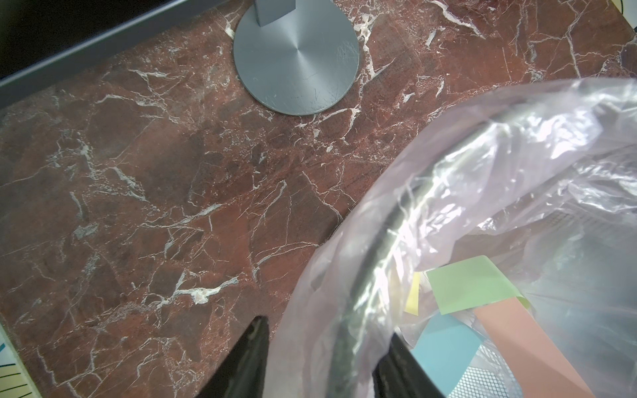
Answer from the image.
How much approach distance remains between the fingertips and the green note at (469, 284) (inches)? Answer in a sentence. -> In the gripper's forward direction, the gap from the tips to the green note at (469, 284) measures 3.3 in.
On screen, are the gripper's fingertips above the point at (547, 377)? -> Yes.
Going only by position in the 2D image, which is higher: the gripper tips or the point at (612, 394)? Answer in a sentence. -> The gripper tips are higher in the 2D image.
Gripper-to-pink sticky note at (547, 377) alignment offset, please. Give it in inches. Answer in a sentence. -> For a straight-on approach to the pink sticky note at (547, 377), shift the end effector 6.6 in right and 3.7 in down.
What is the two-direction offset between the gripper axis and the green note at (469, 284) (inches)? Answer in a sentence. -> To line the gripper up with the green note at (469, 284) in its own frame, it should move 5.4 in right and 2.7 in down.
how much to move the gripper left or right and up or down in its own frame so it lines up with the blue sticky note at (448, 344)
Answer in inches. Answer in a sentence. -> Aligning the claw with the blue sticky note at (448, 344) in gripper coordinates takes 5.5 in right and 5.9 in down.
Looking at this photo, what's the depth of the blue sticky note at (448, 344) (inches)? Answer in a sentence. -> From the viewpoint of this photo, the blue sticky note at (448, 344) is 9.3 in away.
